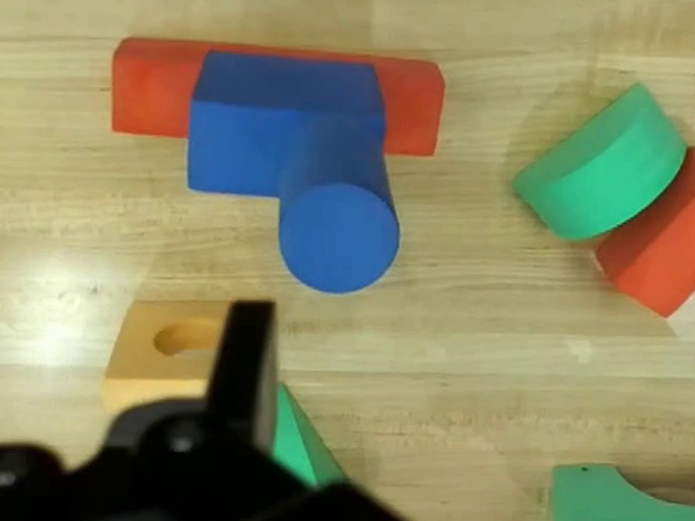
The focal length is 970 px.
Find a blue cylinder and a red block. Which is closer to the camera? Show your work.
Blue cylinder: at (336, 236), depth ≈ 29.3 cm
Red block: at (686, 236), depth ≈ 46.9 cm
Depths: 29.3 < 46.9
Closer to the camera: blue cylinder
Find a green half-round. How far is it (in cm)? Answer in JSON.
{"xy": [603, 165], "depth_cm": 45.0}
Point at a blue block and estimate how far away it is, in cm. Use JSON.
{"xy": [234, 141], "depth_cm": 36.4}
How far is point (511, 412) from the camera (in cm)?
55.5
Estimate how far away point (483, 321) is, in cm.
52.9
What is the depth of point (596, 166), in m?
0.450
